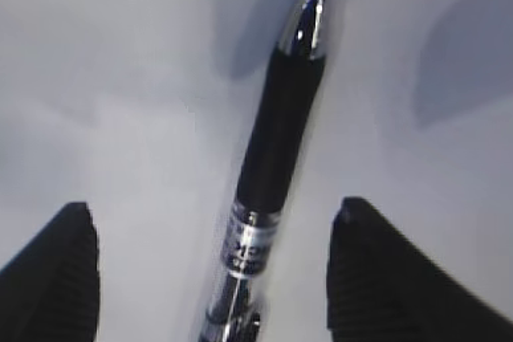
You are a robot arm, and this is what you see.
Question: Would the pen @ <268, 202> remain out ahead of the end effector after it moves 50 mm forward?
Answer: No

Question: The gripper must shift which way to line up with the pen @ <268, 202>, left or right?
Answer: right

